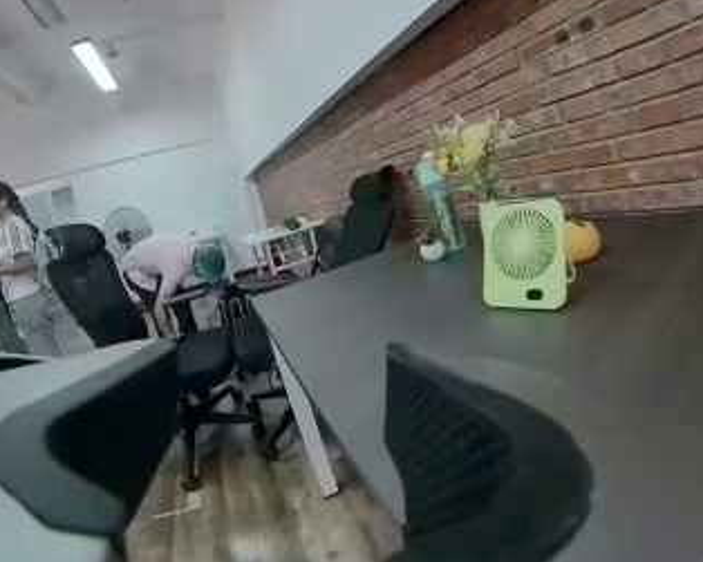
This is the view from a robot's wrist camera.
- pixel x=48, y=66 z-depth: 256 centimetres
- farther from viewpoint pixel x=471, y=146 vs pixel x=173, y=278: pixel x=173, y=278
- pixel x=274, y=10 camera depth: 161 centimetres
